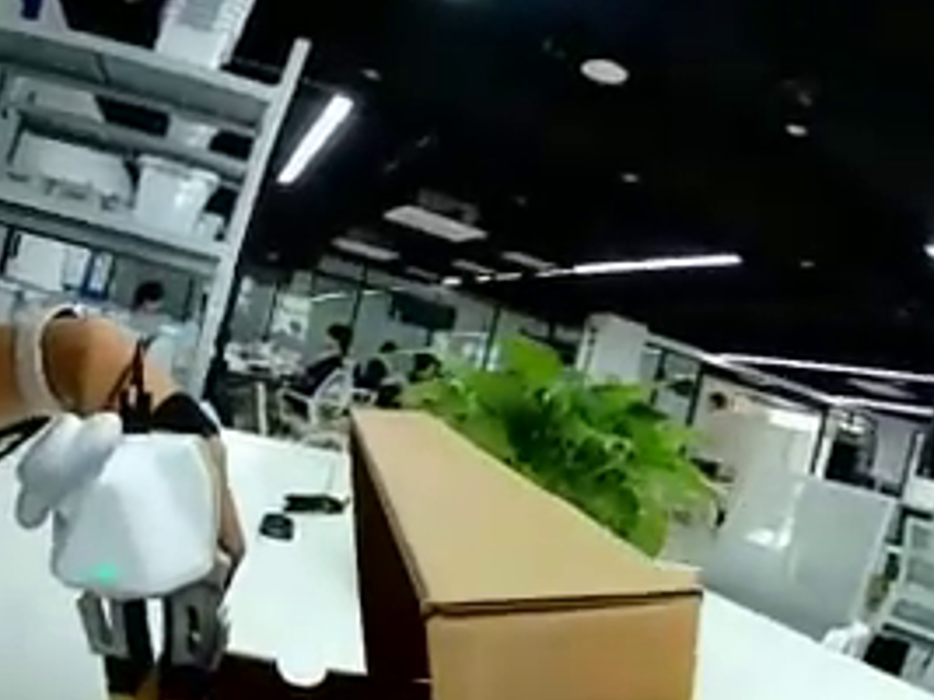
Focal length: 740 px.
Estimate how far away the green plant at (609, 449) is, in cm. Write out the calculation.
Physical size ≈ 29.5 cm
Edge pixels: (481, 369), (704, 508)
Size in pixels = √((704 - 481)² + (508 - 369)²) = 263 px
Distance = focal length · physical size / size in pixels = 740 · 29.5 / 263 = 83.0 cm
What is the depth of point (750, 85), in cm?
312.9
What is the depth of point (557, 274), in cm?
525.2
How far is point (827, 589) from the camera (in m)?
1.728
